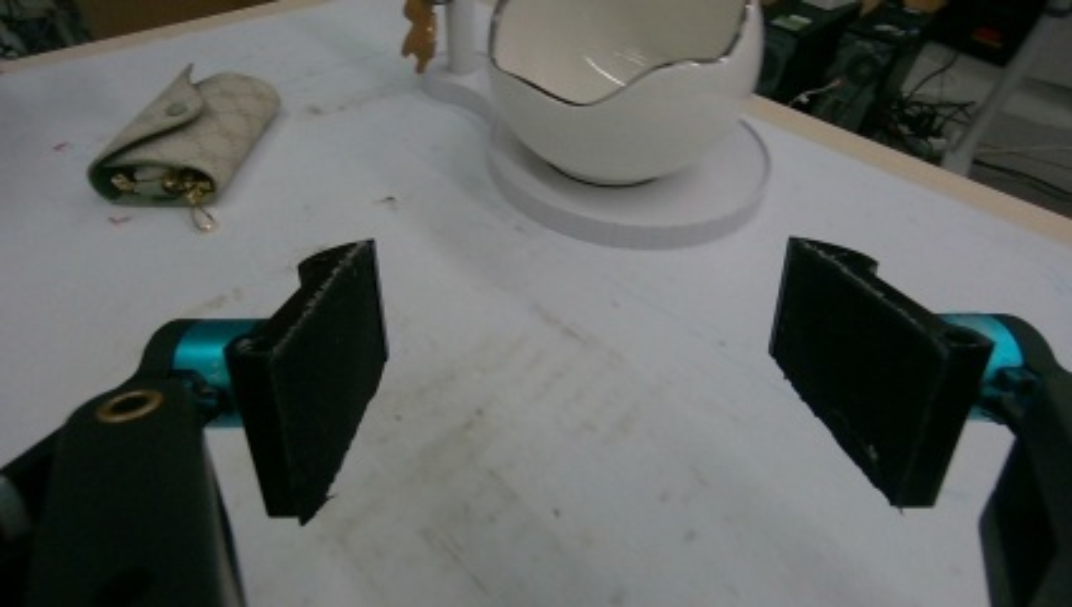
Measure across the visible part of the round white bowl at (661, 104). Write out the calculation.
Physical span ≈ 12.2 cm
Edge pixels: (494, 92), (752, 92)
Apparent span = 752 - 494 = 258 px
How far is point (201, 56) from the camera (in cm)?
42.4
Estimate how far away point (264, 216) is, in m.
0.289
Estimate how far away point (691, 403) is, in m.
0.216
